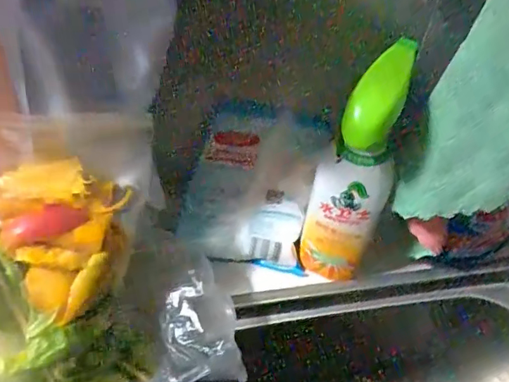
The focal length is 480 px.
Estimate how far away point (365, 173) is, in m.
0.382
